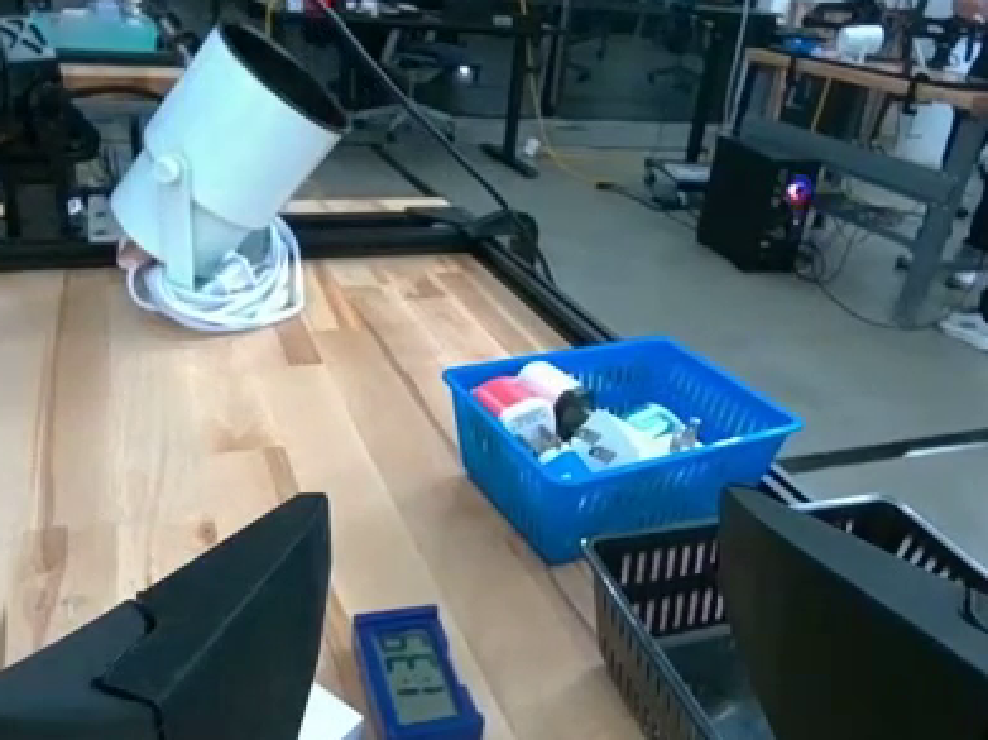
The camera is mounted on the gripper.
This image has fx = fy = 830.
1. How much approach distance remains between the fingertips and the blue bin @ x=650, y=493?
24.5 centimeters
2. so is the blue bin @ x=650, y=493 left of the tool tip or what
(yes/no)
No
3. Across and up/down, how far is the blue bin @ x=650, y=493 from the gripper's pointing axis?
Right by 7.5 centimeters / down by 11.8 centimeters
